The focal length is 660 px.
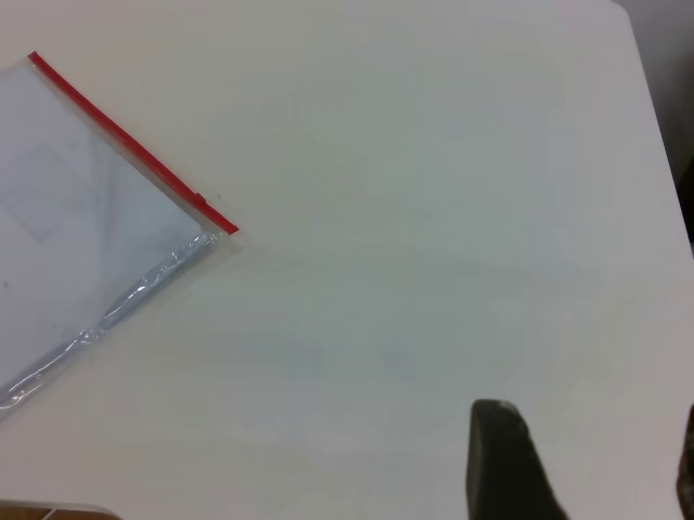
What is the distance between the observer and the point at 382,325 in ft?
1.689

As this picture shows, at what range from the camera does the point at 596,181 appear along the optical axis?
592 mm

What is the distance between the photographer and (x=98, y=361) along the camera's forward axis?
0.497 metres

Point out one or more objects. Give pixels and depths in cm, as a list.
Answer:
- bag [65, 218]: 55.9 cm
- zipper [119, 135]: 60.3 cm

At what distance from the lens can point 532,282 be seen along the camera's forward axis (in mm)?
537

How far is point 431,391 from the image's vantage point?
0.488 m

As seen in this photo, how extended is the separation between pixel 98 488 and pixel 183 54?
0.421 metres

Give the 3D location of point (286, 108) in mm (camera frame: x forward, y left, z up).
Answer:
(630, 52, 150)

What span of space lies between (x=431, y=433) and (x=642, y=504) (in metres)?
0.147

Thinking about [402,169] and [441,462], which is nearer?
[441,462]

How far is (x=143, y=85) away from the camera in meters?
0.642

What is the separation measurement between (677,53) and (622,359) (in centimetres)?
57.9

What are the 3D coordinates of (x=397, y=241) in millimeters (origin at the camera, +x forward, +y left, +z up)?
(556, -47, 21)

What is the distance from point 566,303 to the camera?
1.731 ft

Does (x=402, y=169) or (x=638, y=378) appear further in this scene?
(x=402, y=169)

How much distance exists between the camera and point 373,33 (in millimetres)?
688

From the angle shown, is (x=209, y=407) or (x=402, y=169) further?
(x=402, y=169)

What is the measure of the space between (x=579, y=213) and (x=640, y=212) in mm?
53
